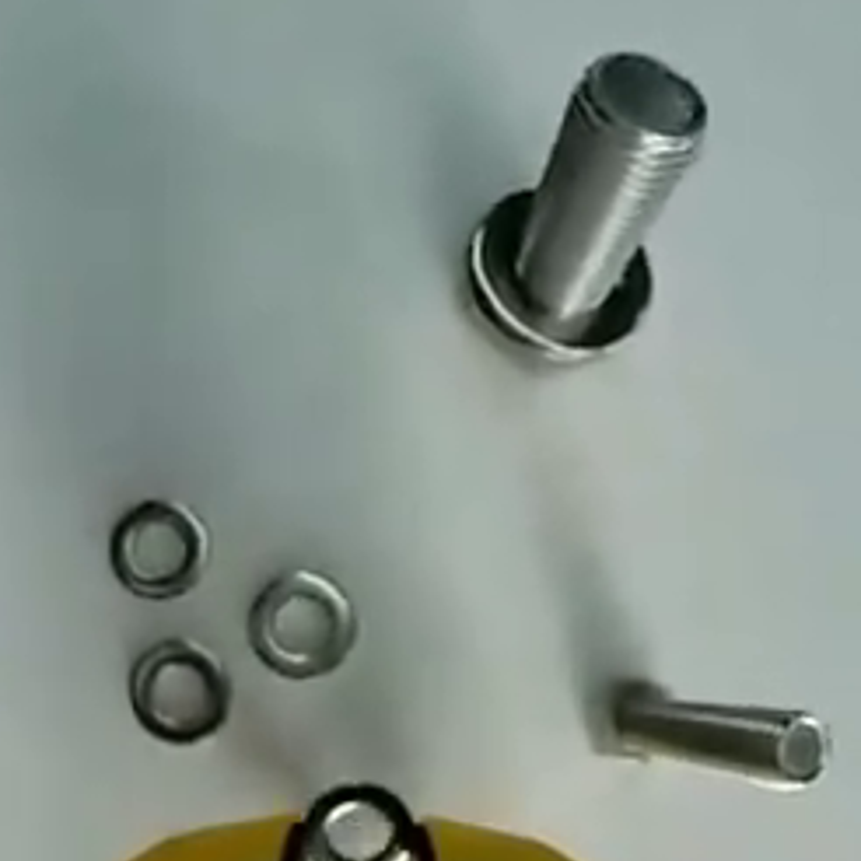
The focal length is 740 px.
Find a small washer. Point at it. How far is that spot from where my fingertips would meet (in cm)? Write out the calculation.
Where the fingertips would meet: at (348, 845), depth ≈ 12.5 cm
Small washer: at (295, 652), depth ≈ 13.5 cm
Forward = object depth − fingertip depth = 13.5 − 12.5 = 1.0 cm
Right of the fingertips ≈ -1.0 cm
Down from the fingertips ≈ -3.5 cm
Straight-line distance = √(forward² + right² + down²) = √(1.0² + (-1.0)² + (-3.5)²) = 3.8 cm
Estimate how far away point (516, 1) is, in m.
0.17
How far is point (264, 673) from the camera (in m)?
0.14
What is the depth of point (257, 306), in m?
0.15
